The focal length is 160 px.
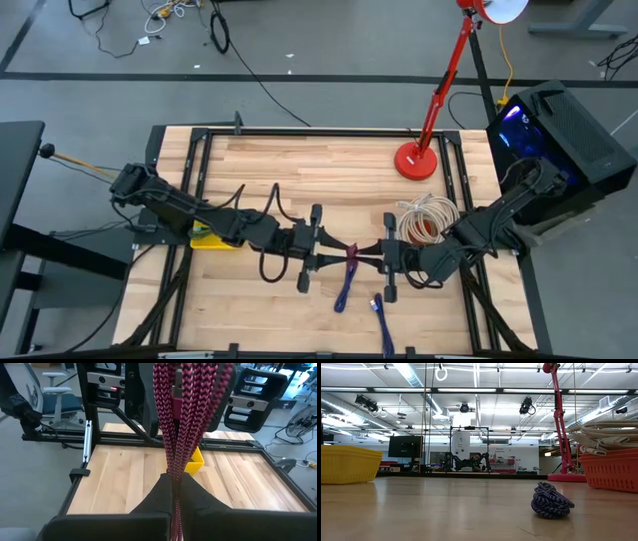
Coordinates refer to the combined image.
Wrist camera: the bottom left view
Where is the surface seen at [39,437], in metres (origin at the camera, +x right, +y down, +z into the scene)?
(-0.468, -0.065, 0.632)

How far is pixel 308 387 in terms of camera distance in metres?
4.123

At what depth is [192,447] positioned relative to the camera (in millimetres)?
91

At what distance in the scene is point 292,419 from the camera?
2.508 metres

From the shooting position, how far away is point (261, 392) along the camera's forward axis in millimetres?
150

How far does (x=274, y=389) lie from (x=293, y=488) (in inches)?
23.13

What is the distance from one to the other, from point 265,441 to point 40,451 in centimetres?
320.1

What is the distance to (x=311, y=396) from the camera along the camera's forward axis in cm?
401.2

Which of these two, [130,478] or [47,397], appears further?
[47,397]

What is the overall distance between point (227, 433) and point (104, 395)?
0.793 meters

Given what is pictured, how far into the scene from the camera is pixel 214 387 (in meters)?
0.077

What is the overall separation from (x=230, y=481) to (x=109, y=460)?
44.1cm

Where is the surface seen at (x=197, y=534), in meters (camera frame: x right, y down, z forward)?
(0.015, 0.031, 0.060)

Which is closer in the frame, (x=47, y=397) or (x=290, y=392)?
(x=47, y=397)

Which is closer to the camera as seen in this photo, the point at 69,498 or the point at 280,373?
the point at 280,373

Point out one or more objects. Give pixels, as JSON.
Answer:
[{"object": "strands", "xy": [180, 422]}]

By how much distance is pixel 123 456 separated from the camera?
617 mm

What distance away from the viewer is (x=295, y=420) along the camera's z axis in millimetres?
2514
